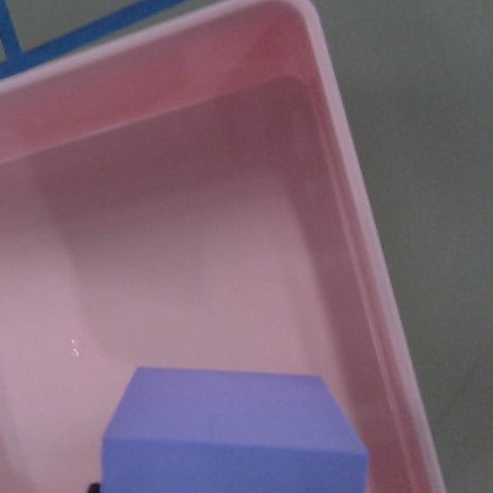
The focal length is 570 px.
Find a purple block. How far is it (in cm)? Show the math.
Pixel: (190, 433)
Endpoints: (105, 432), (354, 432)
Size in pixels = 354 - 105 = 249 px
Actual size ~ 5.4 cm
Distance from the camera = focal length * actual size / size in pixels = 570 * 5.4 / 249 = 12.4 cm
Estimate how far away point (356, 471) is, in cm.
11.5
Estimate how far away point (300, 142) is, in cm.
27.5
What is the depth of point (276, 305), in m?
0.282
